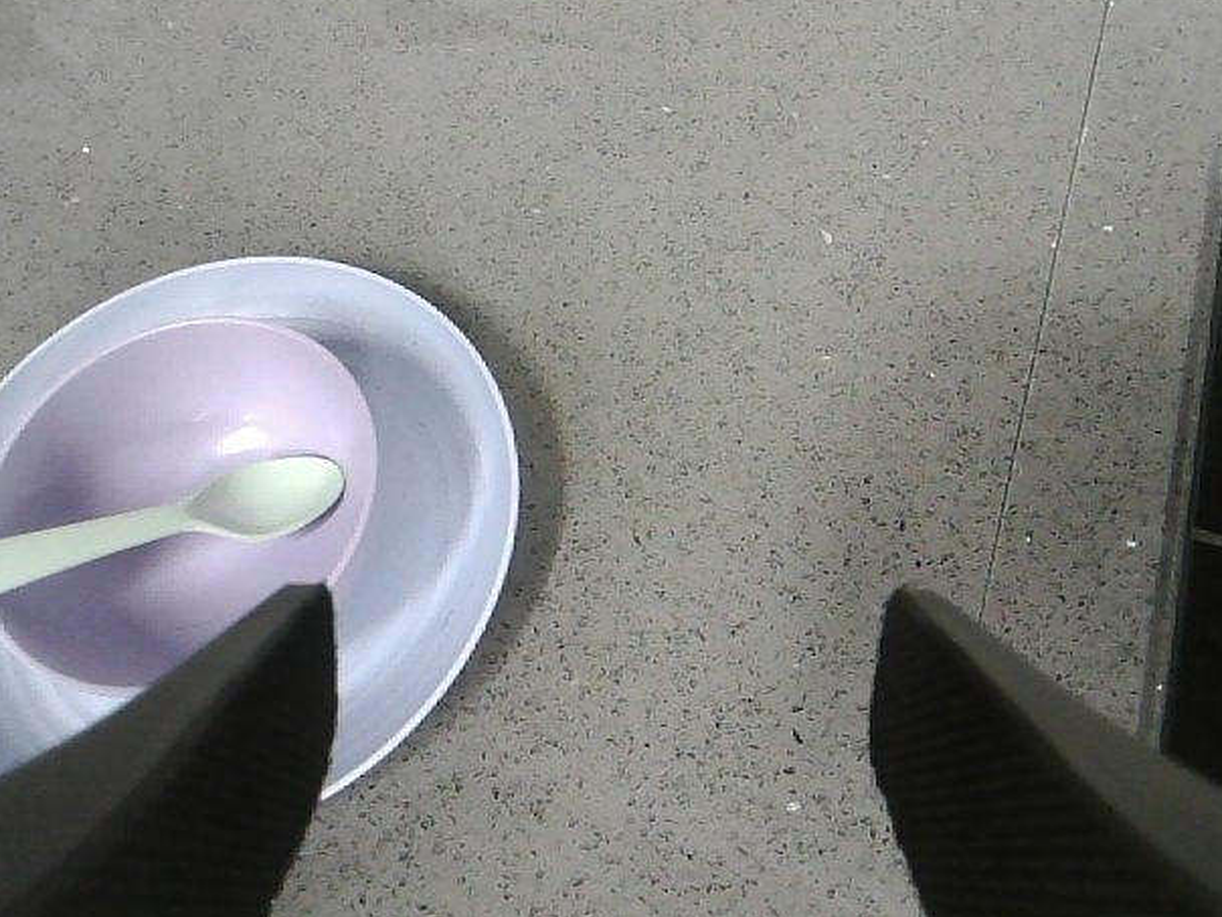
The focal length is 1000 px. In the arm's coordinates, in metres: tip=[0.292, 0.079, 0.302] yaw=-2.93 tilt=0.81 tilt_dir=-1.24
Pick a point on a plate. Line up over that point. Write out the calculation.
Plate: at (452, 462)
Spot straight below the gripper: (680, 799)
Error right in the picture ~ -0.082 m
Error up in the picture ~ 0.116 m
Picture right, in the arm's axes = (cos(yaw), sin(yaw)) = (cos(-2.93), sin(-2.93)) = (-0.978, -0.210)
Picture up, in the arm's axes = (-sin(yaw), cos(yaw)) = (0.210, -0.978)
Move = error right * picture right + error up * picture up = -0.082 * (-0.978, -0.210) + 0.116 * (0.210, -0.978) = (0.105, -0.096) m
New position = tip + move = (0.292, 0.079) + (0.105, -0.096) = (0.397, -0.017) m
Length of the move = sqrt(0.105**2 + (-0.096)**2) = 0.142 m
Lined up before the move (within 0.02 m)? 0.142 >= 0.02, so no
